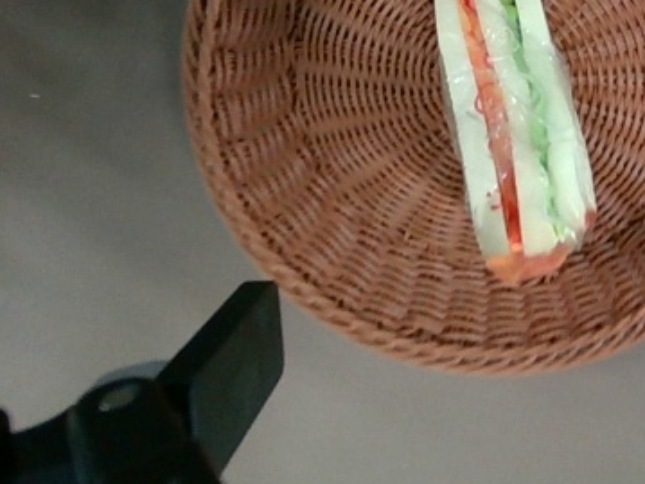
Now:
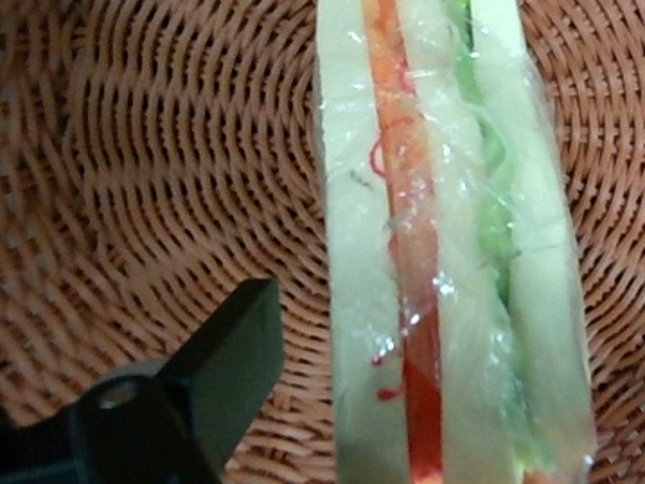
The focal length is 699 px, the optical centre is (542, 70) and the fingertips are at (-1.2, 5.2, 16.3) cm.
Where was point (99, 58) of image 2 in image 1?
[311, 58]
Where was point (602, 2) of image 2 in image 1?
out of view
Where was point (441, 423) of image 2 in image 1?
[519, 220]
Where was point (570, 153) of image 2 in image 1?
[587, 92]
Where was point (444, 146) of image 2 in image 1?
[510, 96]
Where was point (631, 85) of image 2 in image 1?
[621, 48]
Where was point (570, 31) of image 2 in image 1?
[581, 19]
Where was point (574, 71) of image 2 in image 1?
[585, 42]
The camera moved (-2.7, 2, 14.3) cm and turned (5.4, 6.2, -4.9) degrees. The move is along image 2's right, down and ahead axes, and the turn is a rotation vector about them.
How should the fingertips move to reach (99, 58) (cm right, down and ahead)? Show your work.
Match in image 1: (311, 58)
Lens distortion: small
With the camera's turn undone = (311, 58) rotated by (-5.4, -6.2, 4.9) degrees = (222, 101)
Parallax in x = 222 - 99 = 123 px
Pixels from centre = 222 - 542 = -320 px
Depth = (focal length * move right - pixels from centre * move ahead) / parallax = (699 * (-2.7) - (-320) * 14.3) / 123 = (-1887.3 - (-4576)) / 123 = 2688.7 / 123 = 21.9 cm
Right of the camera = (x - centre x) * depth / focal length = (99 - 542) * 21.9 / 699 = -13.9 cm
Down from the camera = (y - centre y) * depth / focal length = (58 - 70) * 21.9 / 699 = -0.4 cm
From the fingertips = (right, down, depth) - fingertips = (-13.9, -0.4, 21.9) - (-1.2, 5.2, 16.3) = (-12.7, -5.6, 5.6) cm
Is that point where the fingertips would close? no
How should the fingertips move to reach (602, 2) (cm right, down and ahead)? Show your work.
Match in image 1: out of view, so can't triangulate
Depth ≈ 22.1 cm
Right of the camera = (x - centre x) * depth / focal length = (602 - 542) * 22.1 / 699 = 1.9 cm
Down from the camera = (y - centre y) * depth / focal length = (2 - 70) * 22.1 / 699 = -2.1 cm
From the fingertips = (right, down, depth) - fingertips = (1.9, -2.1, 22.1) - (-1.2, 5.2, 16.3) = (3.1, -7.3, 5.8) cm
Is that point where the fingertips would close? no
